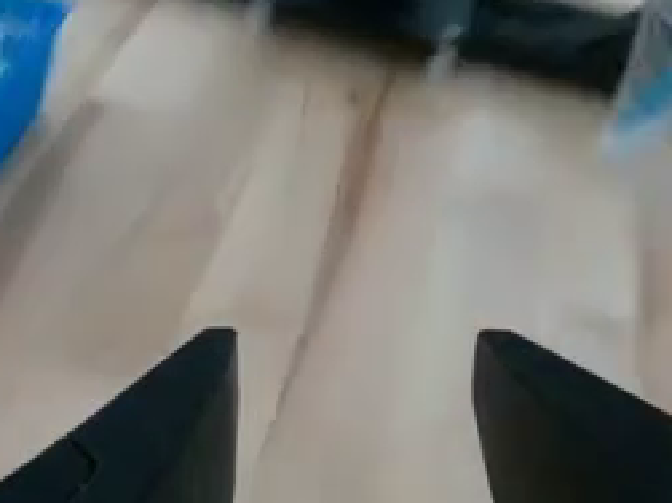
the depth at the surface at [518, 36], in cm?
Approximately 49.7 cm.
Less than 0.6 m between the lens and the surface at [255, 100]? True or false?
True
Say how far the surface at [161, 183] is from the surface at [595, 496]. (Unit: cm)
My estimate is 33.7 cm.
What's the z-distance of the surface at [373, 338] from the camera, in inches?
Estimated at 13.9 in.
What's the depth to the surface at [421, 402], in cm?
Estimated at 33.7 cm.
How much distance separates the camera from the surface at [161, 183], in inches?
It's roughly 15.5 in from the lens.
